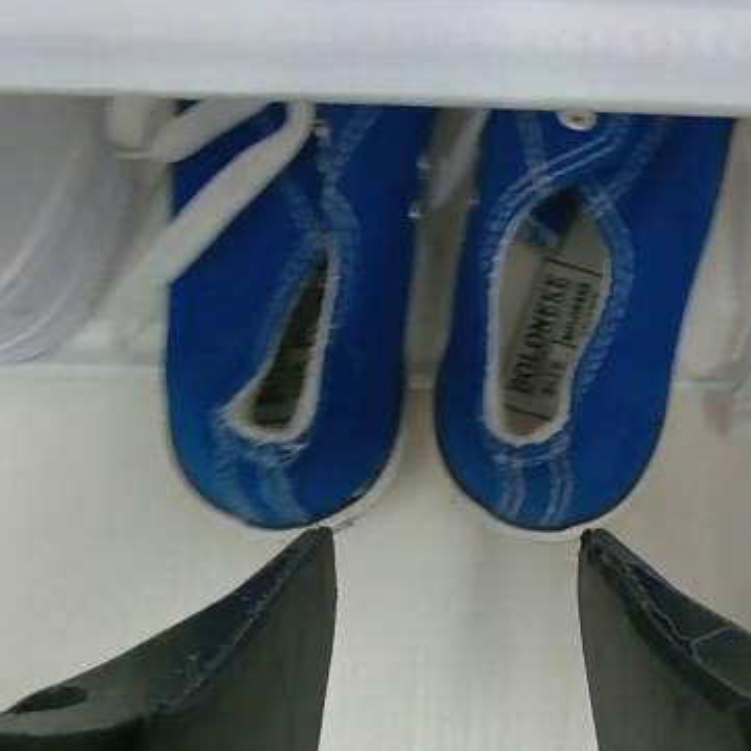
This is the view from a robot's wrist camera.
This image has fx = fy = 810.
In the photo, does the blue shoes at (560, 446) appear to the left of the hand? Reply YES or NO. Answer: NO.
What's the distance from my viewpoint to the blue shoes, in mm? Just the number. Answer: 196
